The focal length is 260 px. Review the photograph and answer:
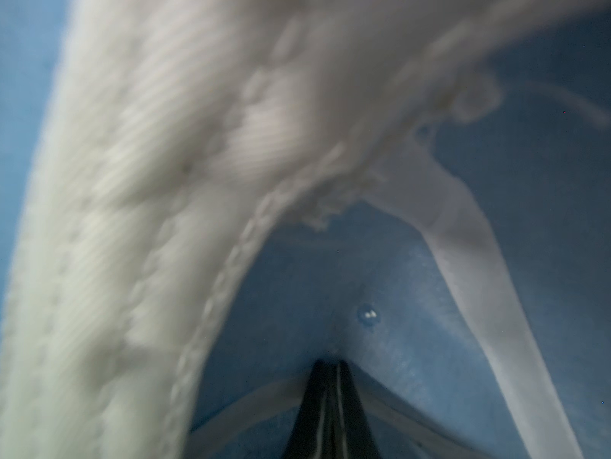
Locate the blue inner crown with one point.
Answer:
(551, 238)

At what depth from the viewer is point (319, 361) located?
0.298 feet

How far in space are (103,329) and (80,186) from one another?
25mm

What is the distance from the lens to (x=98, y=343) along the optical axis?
54mm

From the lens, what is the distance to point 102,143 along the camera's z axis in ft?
0.16

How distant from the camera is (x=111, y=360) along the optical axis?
55mm

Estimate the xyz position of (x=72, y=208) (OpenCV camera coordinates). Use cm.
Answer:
(-4.2, -0.4, 5.0)

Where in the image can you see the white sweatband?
(155, 159)

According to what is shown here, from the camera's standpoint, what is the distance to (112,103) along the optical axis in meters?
0.05

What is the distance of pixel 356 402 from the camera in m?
0.07

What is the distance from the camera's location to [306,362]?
9.2cm

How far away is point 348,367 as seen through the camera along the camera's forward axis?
0.09 m

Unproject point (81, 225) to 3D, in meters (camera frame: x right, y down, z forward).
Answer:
(-0.040, -0.001, 0.050)
